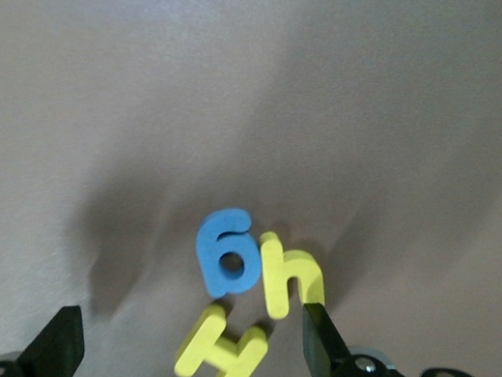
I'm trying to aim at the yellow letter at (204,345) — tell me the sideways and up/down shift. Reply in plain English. To aim the arm at the yellow letter at (204,345), jog it 0.005 meters to the right and 0.006 meters down.
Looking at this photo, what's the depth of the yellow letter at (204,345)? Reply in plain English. The z-distance from the camera to the yellow letter at (204,345) is 0.148 meters.
